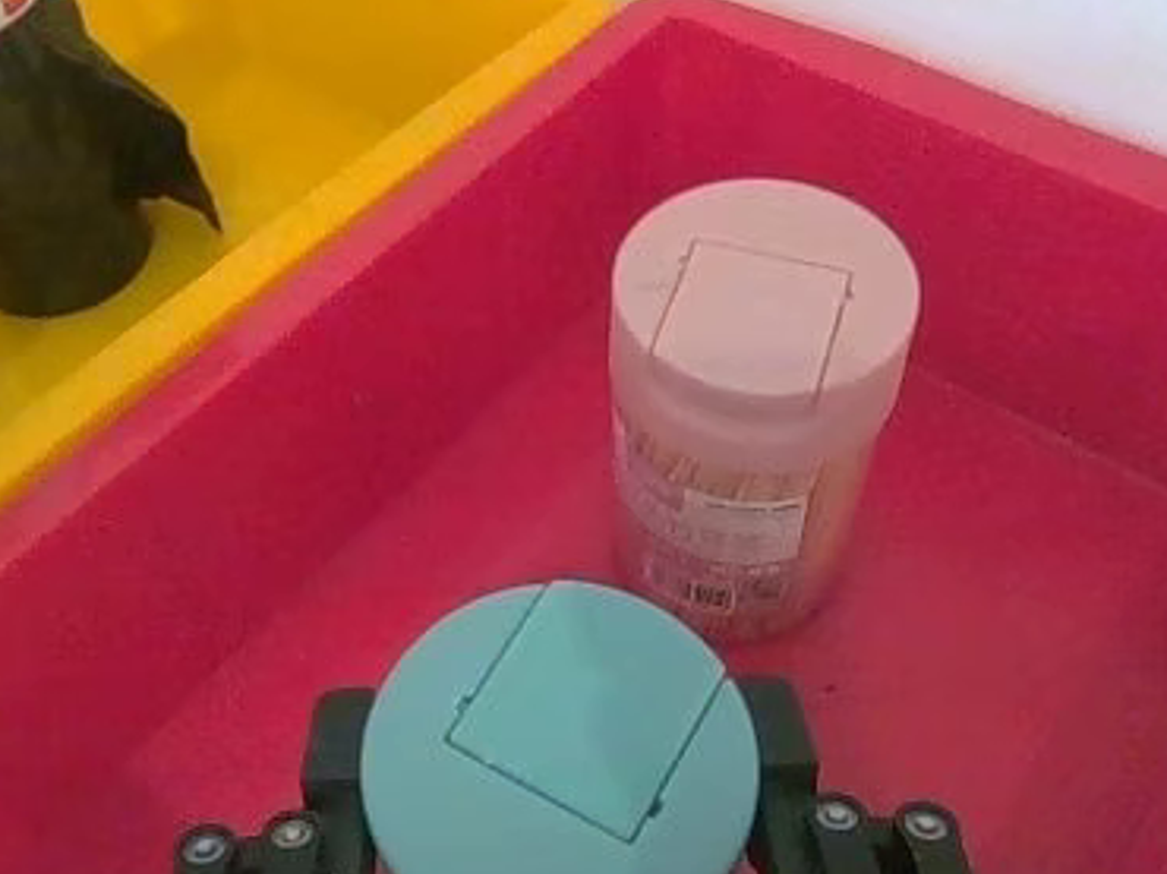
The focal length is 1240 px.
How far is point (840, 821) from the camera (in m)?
0.142
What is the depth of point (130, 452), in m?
0.204
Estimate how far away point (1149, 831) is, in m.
0.221
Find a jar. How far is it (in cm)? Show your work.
Position in the image: (764, 291)
Opposite edges: (616, 410), (891, 410)
Apparent span = 891 − 616 = 275 px
Real span ≈ 4.4 cm
Distance = focal length × real span / apparent span = 1240 × 4.4 / 275 = 19.8 cm
